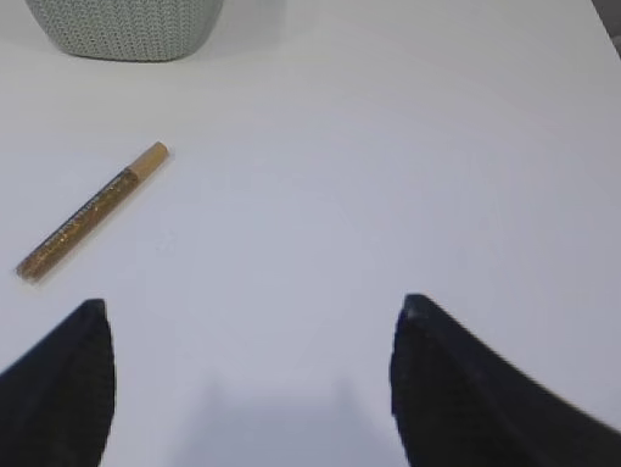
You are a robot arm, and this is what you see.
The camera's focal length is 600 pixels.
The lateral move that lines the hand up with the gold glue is 0.098m left.
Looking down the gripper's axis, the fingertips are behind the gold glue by 0.252m.
